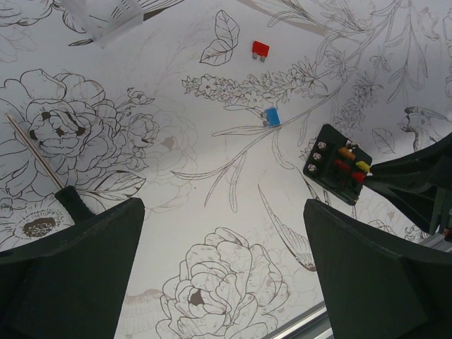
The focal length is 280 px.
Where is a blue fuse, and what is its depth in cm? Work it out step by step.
Location: (270, 113)
Edge pixels: (268, 109), (272, 126)
Size in pixels = √((272 − 268)² + (126 − 109)²) = 17 px
Physical size ≈ 2.0 cm
Distance = focal length × physical size / size in pixels = 280 × 2.0 / 17 = 32.9 cm
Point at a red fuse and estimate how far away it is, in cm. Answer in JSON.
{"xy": [261, 49], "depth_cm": 30.6}
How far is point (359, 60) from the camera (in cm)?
36.4
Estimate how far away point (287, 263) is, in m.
0.31
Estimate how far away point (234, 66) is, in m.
0.30
